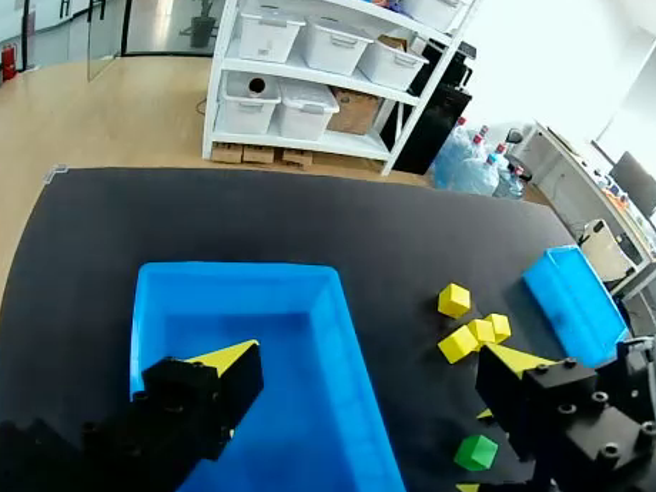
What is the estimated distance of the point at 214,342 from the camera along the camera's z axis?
25.5cm

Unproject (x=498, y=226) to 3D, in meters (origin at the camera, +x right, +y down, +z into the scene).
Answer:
(0.350, -0.040, 0.549)

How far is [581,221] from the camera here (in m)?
2.202

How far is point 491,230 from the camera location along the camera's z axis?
52.6 cm

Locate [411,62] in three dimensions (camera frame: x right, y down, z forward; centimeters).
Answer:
(39.6, -93.8, 127.7)

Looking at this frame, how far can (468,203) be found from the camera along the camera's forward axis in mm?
561

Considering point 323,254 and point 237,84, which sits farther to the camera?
point 237,84

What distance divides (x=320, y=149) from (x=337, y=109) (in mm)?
246

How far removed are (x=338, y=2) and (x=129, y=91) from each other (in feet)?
5.434

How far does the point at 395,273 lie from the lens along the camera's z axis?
0.379 m

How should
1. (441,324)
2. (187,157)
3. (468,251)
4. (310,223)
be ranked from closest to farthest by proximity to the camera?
(441,324)
(310,223)
(468,251)
(187,157)

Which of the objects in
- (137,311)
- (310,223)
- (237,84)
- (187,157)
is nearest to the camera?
(137,311)

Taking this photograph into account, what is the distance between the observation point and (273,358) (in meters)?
0.263

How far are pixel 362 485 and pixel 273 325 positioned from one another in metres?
0.172

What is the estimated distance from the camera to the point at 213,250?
0.318 metres

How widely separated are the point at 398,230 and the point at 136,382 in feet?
1.257

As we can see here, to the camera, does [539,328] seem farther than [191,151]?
No

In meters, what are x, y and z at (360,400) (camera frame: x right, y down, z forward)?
(0.022, 0.119, 0.209)

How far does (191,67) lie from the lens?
2093 mm

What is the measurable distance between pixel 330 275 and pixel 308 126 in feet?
4.566

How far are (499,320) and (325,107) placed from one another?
1360 millimetres

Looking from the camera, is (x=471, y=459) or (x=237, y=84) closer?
(x=471, y=459)

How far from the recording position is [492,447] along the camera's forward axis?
220mm
